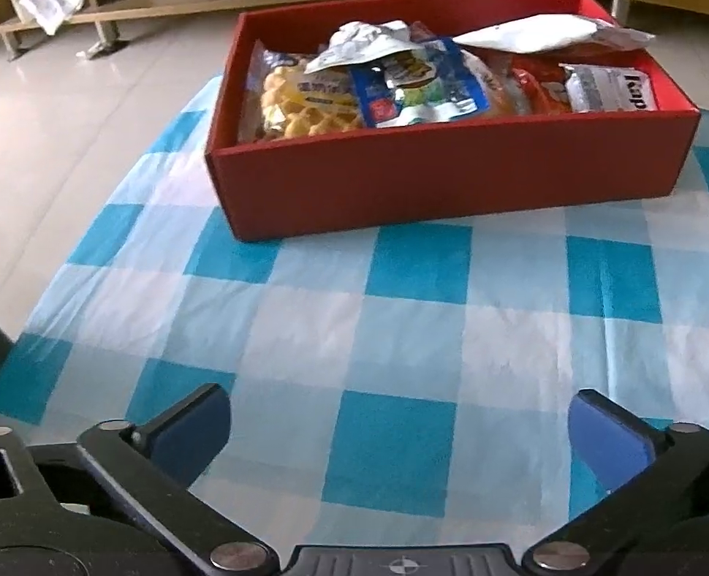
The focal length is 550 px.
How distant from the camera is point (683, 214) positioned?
30.1 cm

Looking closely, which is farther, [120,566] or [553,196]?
[553,196]

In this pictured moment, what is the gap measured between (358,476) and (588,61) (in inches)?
12.01

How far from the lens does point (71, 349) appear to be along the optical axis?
0.295 metres

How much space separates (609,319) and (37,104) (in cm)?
123.0

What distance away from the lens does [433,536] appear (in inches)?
8.53

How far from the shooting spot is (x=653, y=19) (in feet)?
3.157

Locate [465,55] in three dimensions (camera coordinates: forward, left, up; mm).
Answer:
(308, -66, 143)

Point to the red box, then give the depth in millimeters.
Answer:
(456, 185), 295 millimeters

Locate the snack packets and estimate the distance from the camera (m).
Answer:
[405,90], 0.282 m

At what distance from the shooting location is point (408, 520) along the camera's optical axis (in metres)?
0.222

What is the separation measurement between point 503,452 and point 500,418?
0.67 inches

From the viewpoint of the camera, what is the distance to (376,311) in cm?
28.4

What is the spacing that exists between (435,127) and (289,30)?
7.68 inches

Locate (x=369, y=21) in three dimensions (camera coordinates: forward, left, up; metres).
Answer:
(0.387, -0.009, 0.205)

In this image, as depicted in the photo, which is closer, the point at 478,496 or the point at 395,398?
the point at 478,496

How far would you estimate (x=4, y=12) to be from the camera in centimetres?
109.0

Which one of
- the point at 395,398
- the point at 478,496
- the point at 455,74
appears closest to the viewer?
the point at 478,496

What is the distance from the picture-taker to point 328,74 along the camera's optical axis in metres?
0.300
